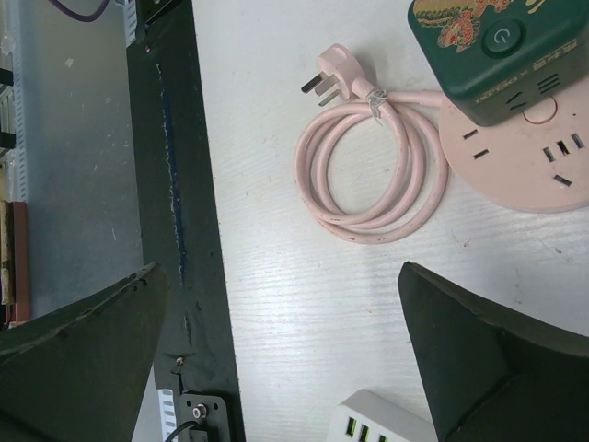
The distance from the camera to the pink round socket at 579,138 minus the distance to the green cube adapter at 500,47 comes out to 3.3cm.
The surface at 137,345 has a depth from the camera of 11.8cm.
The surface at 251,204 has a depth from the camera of 35.1cm.
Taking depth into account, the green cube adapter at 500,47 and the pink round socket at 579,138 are 7.0cm apart.
